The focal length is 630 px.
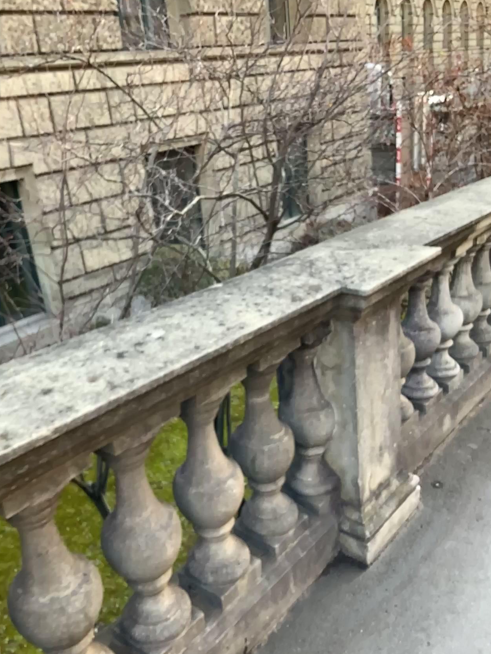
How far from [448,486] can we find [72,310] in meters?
1.67

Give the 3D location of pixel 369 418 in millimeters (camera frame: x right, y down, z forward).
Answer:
(424, 315, 2153)

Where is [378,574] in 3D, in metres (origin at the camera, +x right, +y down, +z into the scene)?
(0.46, 0.85, 2.15)

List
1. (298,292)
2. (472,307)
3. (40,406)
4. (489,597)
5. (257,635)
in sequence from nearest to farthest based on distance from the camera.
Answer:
(40,406) → (298,292) → (257,635) → (489,597) → (472,307)

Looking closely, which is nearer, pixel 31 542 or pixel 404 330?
pixel 31 542

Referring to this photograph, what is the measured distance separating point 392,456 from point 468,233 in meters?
0.89

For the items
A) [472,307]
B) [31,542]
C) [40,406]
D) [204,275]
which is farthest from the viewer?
[472,307]

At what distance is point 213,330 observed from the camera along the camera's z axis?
148 centimetres

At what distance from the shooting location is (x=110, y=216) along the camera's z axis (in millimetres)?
2321

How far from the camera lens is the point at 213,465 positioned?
1708 millimetres

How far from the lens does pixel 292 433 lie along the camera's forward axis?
209 cm

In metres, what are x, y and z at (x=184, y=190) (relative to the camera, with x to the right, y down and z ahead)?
(-0.22, -0.48, 2.22)

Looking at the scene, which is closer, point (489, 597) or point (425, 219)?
point (489, 597)

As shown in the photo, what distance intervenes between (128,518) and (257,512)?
22.5 inches

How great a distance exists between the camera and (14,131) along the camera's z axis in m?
2.41

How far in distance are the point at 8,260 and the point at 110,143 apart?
1.93 feet

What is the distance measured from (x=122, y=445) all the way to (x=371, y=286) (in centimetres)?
87

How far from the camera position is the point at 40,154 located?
233cm

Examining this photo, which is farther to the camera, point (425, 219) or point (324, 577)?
point (425, 219)

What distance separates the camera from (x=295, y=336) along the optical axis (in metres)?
1.80

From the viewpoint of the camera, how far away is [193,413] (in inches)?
64.3

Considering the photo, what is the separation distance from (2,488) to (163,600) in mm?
716

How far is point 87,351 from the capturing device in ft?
4.56
